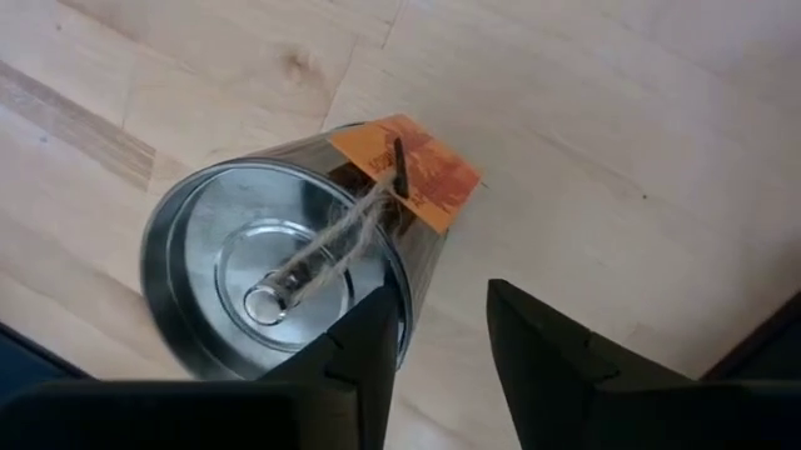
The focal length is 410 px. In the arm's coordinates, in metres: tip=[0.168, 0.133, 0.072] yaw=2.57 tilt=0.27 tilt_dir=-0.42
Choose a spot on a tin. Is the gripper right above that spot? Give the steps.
Tin: pixel (252, 206)
Going straight down, the gripper lands at: (475, 206)
Error right in the image ≈ -0.049 m
Error up in the image ≈ 0.024 m
Image right, in the arm's axes = (cos(yaw), sin(yaw)) = (cos(2.57), sin(2.57)) = (-0.841, 0.541)
Image up, in the arm's axes = (-sin(yaw), cos(yaw)) = (-0.541, -0.841)
Move = error right · image right + error up · image up = -0.049 · (-0.841, 0.541) + 0.024 · (-0.541, -0.841) = (0.028, -0.047) m
Goal = tip + move = (0.168, 0.133) + (0.028, -0.047) = (0.196, 0.086) m
Distance to move = √(0.028² + (-0.047)²) = 0.055 m
Lined up (within 0.02 m)? 0.055 ≥ 0.02, so no
